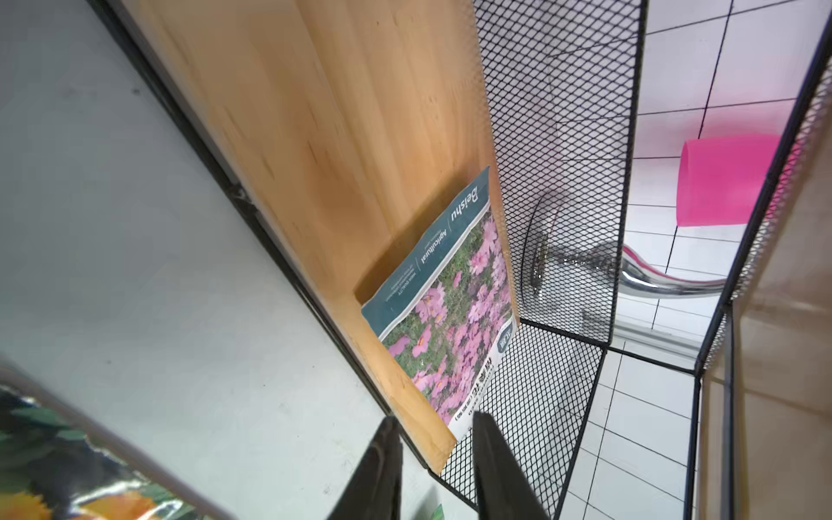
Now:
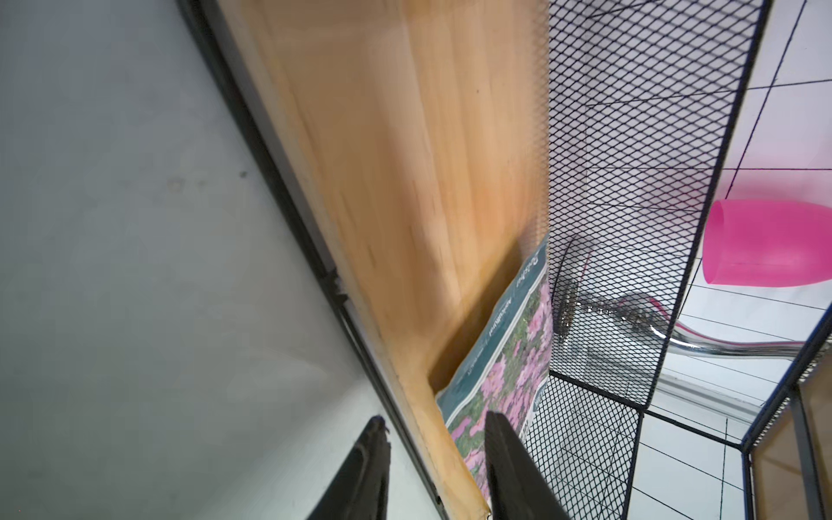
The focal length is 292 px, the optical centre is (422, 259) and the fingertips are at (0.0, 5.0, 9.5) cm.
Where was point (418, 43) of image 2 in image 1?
out of view
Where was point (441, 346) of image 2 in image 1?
[367, 265]
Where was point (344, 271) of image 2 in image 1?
[243, 181]
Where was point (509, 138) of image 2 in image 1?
[428, 73]
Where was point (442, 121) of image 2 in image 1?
[340, 51]
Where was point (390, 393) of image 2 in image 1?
[319, 303]
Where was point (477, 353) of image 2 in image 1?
[407, 276]
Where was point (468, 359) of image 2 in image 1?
[394, 279]
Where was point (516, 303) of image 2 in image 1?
[453, 235]
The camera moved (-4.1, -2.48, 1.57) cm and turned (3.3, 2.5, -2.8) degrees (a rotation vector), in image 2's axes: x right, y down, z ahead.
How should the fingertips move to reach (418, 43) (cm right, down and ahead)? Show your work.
In image 1: out of view, so can't triangulate
Depth ≈ 8.2 cm
Right of the camera ≈ -0.1 cm
Down from the camera ≈ -5.7 cm
From the fingertips = (right, down, depth) - fingertips = (-0.1, -5.7, 8.2) - (0.0, 5.0, 9.5) = (-0.1, -10.7, -1.3) cm
Between the fingers? no
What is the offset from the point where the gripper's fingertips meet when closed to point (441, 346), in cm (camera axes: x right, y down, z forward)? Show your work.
In image 1: (367, 265)
Lens distortion: small
Corrected for the turn = (367, 265) rotated by (-3.3, -2.5, 2.8) degrees = (353, 279)
Parallax in x = 353 - 441 = -88 px
Pixels from centre = 353 - 422 = -69 px
Depth = (focal length * move right - pixels from centre * move ahead) / parallax = (292 * (-4.1) - (-69) * 1.57) / (-88) = (-1197.2 - (-108.33)) / (-88) = -1088.87 / (-88) = 12.4 cm
Right of the camera ≈ 0.8 cm
Down from the camera ≈ 3.5 cm
From the fingertips = (right, down, depth) - fingertips = (0.8, 3.5, 12.4) - (0.0, 5.0, 9.5) = (0.8, -1.5, 2.9) cm
Between the fingers? no
